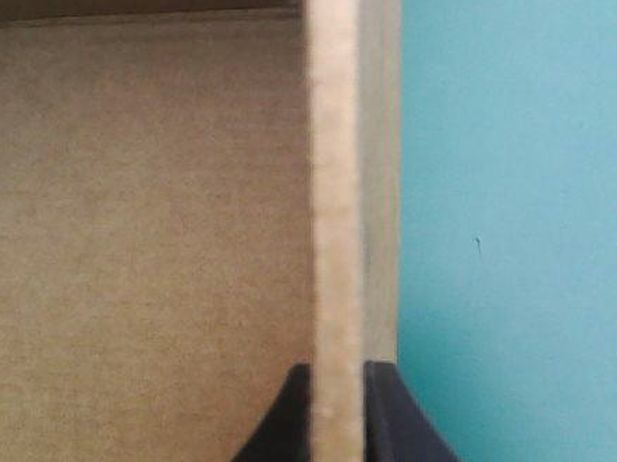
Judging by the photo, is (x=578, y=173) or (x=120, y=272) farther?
(x=578, y=173)

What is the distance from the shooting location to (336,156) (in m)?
0.080

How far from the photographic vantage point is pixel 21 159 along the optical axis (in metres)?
0.181

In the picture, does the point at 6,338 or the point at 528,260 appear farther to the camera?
the point at 528,260

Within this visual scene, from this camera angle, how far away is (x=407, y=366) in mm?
367

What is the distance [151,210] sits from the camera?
177 mm

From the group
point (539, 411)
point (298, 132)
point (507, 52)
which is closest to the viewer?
point (298, 132)

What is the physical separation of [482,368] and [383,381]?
26.5cm

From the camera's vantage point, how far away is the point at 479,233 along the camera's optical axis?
1.242 feet

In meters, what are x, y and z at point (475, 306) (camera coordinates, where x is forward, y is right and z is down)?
(0.367, 0.090, 0.041)

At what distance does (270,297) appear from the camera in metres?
0.175

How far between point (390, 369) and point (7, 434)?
0.121m

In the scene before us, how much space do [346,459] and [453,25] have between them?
1.235 feet

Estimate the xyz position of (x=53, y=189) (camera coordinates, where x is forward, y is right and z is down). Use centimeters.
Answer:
(18.0, -6.5, -1.1)

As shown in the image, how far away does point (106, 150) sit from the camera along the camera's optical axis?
6.98 inches

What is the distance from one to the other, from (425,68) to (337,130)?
0.352 metres

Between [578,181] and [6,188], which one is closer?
[6,188]

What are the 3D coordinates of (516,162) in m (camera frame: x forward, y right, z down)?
(0.385, 0.117, -0.039)

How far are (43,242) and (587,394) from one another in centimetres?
27.3

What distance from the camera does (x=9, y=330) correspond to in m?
0.184

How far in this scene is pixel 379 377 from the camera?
0.110 m

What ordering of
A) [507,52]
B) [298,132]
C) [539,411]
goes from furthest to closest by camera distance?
[507,52] → [539,411] → [298,132]

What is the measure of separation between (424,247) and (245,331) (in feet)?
0.733
